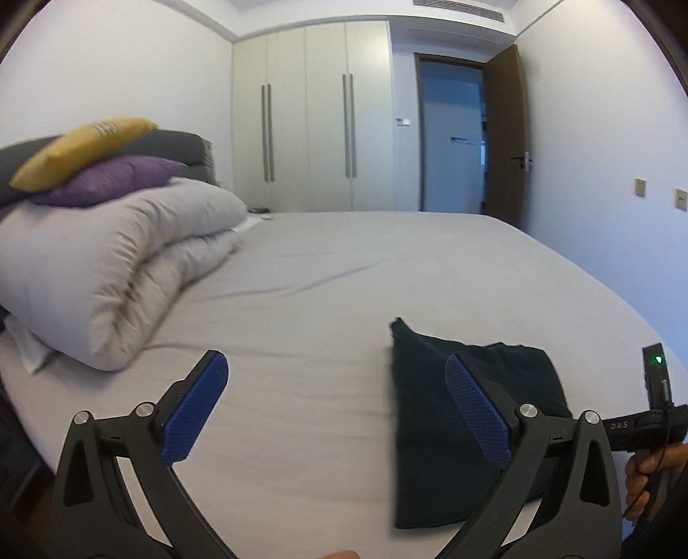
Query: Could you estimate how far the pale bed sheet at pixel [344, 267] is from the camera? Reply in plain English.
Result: Depth: 72.3 centimetres.
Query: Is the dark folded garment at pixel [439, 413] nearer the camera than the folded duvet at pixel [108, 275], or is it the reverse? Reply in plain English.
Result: The dark folded garment, I think.
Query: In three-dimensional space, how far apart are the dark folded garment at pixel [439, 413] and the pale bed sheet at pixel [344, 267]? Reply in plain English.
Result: Straight line: 51.9 centimetres.
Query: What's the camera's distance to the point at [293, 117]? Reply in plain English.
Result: Close to 208.0 centimetres.
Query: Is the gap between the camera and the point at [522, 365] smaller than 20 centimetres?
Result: Nope.
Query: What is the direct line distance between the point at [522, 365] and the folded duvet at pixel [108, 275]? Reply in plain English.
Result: Straight line: 64.0 centimetres.
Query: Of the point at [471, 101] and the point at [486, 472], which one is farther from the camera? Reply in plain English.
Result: That's the point at [471, 101].
